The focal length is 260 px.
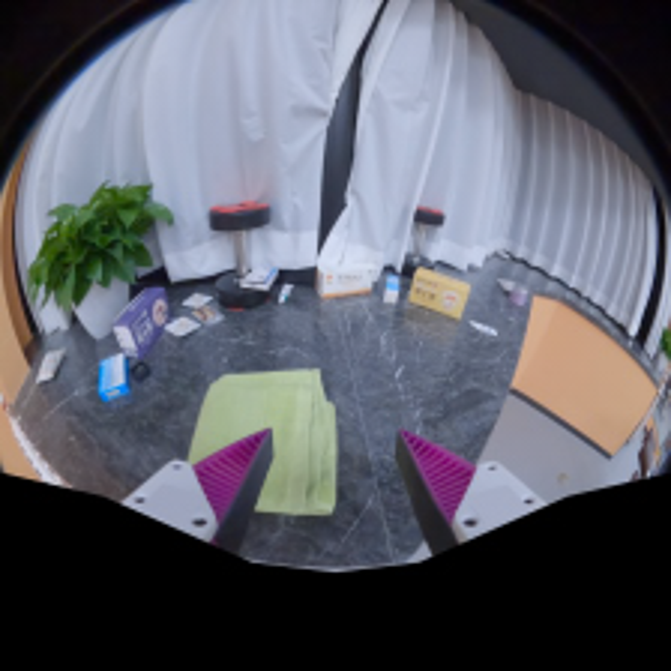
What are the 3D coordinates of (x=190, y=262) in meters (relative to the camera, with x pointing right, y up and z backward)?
(-0.430, 0.214, -0.669)

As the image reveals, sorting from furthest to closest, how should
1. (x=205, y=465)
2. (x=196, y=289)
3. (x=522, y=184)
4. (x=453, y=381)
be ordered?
(x=522, y=184), (x=196, y=289), (x=453, y=381), (x=205, y=465)

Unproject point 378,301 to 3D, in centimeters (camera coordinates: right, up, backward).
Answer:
(12.7, 9.9, -76.4)

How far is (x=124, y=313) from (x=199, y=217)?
0.332 meters

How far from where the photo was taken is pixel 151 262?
21.82 inches

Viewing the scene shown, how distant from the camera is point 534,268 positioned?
5.098 ft

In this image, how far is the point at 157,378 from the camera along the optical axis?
0.436 meters

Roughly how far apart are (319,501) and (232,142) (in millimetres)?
743

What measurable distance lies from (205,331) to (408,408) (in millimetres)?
486

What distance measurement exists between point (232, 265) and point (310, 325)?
33.9cm

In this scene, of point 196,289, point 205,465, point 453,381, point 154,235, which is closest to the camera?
point 205,465

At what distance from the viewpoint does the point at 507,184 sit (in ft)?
4.250

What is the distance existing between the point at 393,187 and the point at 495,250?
53.09 inches

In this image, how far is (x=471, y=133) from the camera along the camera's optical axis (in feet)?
2.340

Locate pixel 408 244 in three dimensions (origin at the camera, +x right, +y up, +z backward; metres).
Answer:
(0.283, 0.351, -0.950)

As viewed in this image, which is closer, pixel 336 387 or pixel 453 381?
pixel 336 387

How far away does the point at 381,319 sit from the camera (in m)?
0.687

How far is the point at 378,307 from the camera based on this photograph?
73.2 cm

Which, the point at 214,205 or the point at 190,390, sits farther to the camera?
the point at 214,205

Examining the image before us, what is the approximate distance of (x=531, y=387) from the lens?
1572mm

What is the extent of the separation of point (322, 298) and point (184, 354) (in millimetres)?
407

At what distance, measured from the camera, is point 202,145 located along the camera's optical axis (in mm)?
452

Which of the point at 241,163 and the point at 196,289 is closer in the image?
the point at 241,163
